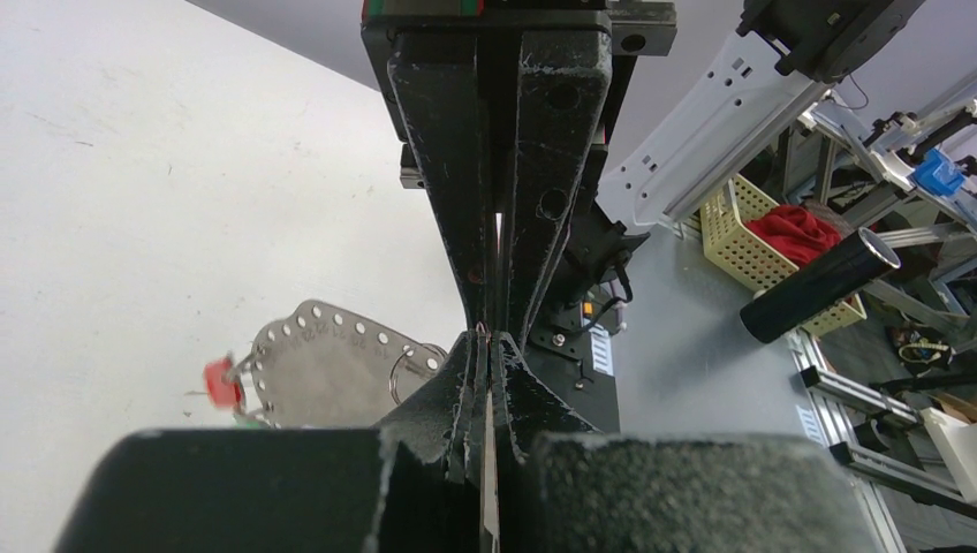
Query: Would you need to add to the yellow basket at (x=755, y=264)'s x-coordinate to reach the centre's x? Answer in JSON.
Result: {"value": "no"}
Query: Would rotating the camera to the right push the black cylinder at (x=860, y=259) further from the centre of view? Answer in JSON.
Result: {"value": "no"}
